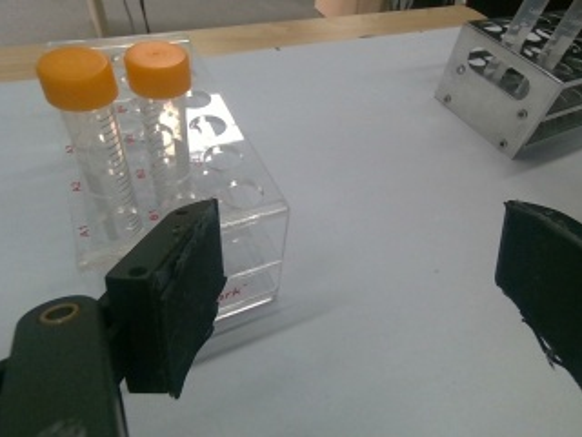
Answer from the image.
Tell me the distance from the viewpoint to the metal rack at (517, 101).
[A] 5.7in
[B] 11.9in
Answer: B
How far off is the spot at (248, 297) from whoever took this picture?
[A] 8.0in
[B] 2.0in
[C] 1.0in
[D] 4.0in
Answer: A
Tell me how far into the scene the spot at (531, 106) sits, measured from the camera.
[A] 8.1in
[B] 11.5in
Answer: B
